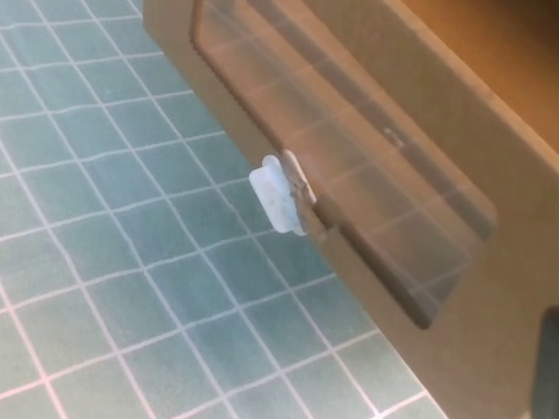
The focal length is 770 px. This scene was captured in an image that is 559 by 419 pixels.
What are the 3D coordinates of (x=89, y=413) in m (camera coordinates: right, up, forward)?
(-0.095, -0.102, 0.392)

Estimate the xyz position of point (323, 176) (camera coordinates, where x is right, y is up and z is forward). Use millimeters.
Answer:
(19, 14, 338)

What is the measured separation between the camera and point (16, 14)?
599 mm

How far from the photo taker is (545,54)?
0.478m

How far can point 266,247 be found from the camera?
50.2 cm

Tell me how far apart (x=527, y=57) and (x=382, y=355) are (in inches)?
7.95

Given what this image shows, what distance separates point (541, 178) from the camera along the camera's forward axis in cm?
22.2

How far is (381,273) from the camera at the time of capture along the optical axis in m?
0.309

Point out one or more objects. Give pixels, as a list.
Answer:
- clear window (336, 139)

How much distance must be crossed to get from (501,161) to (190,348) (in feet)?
0.820

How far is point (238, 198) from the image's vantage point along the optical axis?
526 mm

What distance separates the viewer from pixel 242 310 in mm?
462

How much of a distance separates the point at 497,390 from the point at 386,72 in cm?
11.6

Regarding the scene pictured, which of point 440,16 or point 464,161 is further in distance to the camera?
point 440,16

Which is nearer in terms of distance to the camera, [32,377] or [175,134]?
[32,377]

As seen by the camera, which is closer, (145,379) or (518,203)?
(518,203)

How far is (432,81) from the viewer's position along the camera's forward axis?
0.807ft

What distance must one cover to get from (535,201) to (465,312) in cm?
5.8
